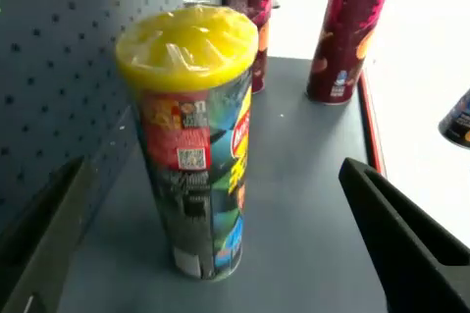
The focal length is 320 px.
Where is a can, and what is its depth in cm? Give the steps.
Location: (349, 21)
Edges: (319, 40), (365, 56)
Size in pixels = √((365 − 319)² + (56 − 40)²) = 49 px
True size ≈ 6.2 cm
Distance from the camera = focal length × true size ÷ size in pixels = 320 × 6.2 ÷ 49 = 40.5 cm
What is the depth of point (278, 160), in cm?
38.3
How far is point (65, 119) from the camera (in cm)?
29.7
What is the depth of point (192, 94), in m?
0.146
